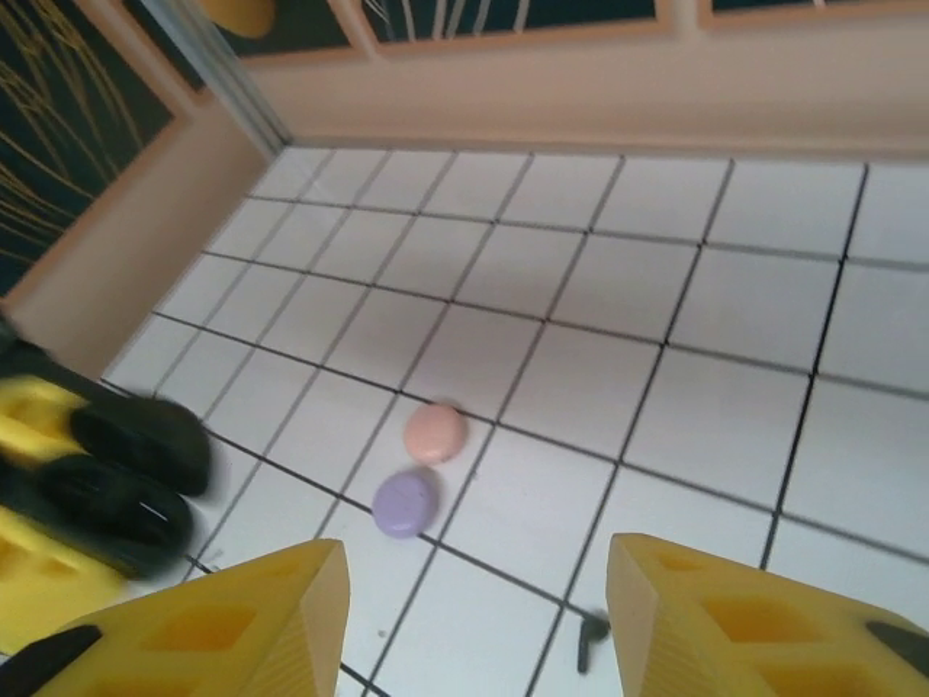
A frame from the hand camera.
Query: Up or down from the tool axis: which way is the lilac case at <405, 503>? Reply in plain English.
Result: Go down.
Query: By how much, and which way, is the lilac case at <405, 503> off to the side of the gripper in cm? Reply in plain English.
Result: 4.5 centimetres left, approximately.
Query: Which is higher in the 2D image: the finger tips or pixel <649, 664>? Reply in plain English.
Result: The finger tips are higher in the 2D image.
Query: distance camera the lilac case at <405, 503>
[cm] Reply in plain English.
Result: 41.7 centimetres or so.
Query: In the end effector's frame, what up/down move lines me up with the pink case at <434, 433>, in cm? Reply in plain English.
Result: Move 17.9 centimetres down.
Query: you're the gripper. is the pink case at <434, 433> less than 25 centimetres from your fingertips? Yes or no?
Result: No.
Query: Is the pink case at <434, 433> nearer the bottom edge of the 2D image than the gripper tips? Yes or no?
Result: No.
